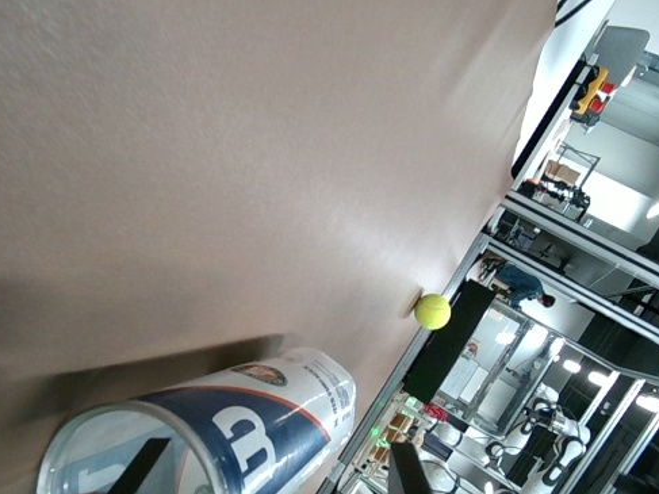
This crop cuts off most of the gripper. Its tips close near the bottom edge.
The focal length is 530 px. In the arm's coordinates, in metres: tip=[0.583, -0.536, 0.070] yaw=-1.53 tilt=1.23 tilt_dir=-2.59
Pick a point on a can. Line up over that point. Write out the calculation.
Can: at (241, 448)
Where the gripper would land: (108, 352)
Offset right in the image ≈ 0.004 m
Offset up in the image ≈ -0.026 m
Image right, in the arm's axes = (cos(yaw), sin(yaw)) = (cos(-1.53), sin(-1.53)) = (0.041, -0.999)
Image up, in the arm's axes = (-sin(yaw), cos(yaw)) = (0.999, 0.041)
Move = offset right · image right + offset up · image up = 0.004 · (0.041, -0.999) + (-0.026) · (0.999, 0.041) = (-0.026, -0.005) m
Target = tip + move = (0.583, -0.536) + (-0.026, -0.005) = (0.557, -0.541) m
Length of the move = √((-0.026)² + (-0.005)²) = 0.026 m
Lined up already (within 0.02 m)? 0.026 ≥ 0.02, so no
